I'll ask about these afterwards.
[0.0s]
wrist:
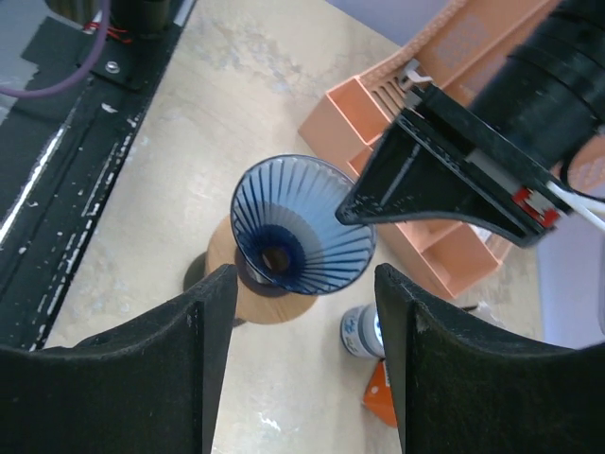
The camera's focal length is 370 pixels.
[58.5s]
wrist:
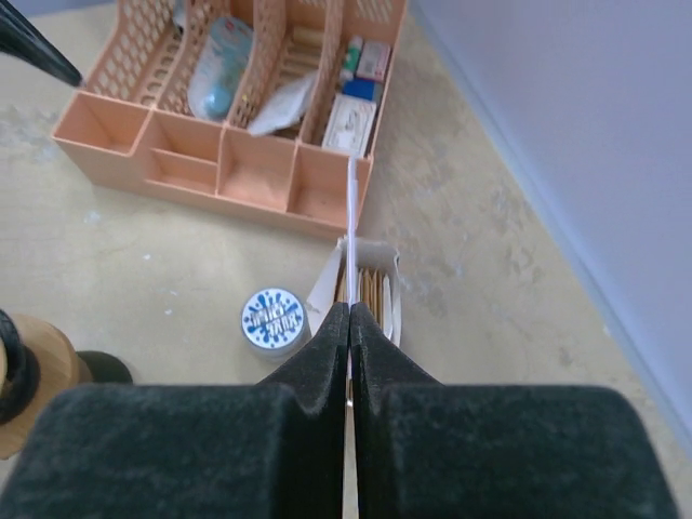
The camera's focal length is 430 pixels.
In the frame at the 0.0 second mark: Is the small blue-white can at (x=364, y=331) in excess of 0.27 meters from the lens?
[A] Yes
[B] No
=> [A]
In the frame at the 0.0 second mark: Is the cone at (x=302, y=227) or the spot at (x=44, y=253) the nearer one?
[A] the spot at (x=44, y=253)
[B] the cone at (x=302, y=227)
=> [B]
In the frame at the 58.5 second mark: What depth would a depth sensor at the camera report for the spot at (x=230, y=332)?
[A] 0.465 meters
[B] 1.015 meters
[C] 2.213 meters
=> [A]
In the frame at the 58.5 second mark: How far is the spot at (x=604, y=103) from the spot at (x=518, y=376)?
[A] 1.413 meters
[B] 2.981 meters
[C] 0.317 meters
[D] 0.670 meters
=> [C]
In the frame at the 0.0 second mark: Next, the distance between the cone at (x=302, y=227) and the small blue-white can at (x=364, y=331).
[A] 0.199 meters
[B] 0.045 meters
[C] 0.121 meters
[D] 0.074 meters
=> [A]
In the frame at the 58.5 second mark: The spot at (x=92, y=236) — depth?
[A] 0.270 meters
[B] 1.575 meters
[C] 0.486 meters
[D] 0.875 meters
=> [C]
